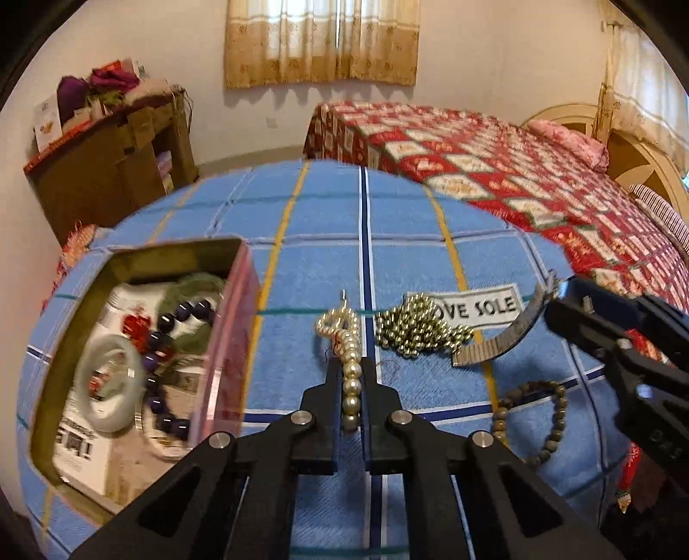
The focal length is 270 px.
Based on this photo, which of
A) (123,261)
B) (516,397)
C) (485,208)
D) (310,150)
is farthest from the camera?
(310,150)

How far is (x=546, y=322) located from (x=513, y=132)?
1582mm

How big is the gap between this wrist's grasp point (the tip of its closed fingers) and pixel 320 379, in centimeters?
3.0

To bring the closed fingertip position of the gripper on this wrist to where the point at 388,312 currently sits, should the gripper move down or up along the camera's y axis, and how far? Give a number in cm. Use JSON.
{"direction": "up", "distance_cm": 2.4}

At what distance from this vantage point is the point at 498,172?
1.381 ft

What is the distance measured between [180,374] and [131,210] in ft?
3.644

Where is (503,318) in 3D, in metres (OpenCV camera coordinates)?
(0.120, 0.017, 0.179)

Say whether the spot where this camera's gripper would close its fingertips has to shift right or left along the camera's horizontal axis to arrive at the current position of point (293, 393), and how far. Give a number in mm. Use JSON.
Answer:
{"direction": "left", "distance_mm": 32}

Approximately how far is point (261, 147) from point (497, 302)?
2.199 m

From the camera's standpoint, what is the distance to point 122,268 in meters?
0.175

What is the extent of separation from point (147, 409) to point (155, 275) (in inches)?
4.69

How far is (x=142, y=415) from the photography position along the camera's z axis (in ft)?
0.390

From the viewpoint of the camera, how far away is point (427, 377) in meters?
0.154

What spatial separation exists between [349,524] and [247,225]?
0.258 metres

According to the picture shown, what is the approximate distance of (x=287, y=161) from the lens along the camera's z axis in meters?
1.967

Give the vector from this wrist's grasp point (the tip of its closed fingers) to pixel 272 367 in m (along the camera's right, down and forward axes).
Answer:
(-0.047, 0.009, 0.026)

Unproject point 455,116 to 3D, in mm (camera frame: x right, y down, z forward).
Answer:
(546, -913, 1027)

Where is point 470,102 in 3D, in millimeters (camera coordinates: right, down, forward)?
(1169, -1853, 1815)

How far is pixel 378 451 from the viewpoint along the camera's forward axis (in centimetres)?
6.7

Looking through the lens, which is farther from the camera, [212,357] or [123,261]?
[123,261]

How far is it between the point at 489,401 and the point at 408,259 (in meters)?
0.132

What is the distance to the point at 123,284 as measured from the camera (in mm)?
184

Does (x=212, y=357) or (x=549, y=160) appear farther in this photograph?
(x=549, y=160)

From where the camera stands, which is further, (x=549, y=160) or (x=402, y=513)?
(x=549, y=160)

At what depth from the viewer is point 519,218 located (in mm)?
299

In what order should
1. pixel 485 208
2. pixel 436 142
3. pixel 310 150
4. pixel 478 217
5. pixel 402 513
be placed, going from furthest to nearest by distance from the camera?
pixel 310 150
pixel 436 142
pixel 485 208
pixel 478 217
pixel 402 513

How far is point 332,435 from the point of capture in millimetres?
73
